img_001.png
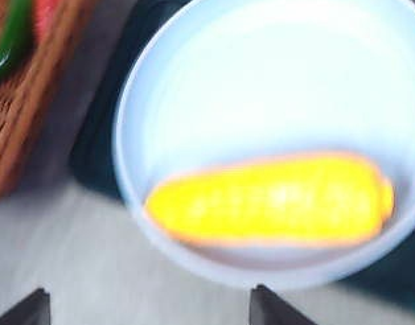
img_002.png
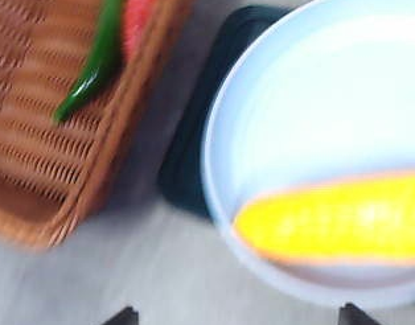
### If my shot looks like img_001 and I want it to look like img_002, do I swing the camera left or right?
Left

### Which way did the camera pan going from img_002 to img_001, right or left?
Right

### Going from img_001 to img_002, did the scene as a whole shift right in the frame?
Yes

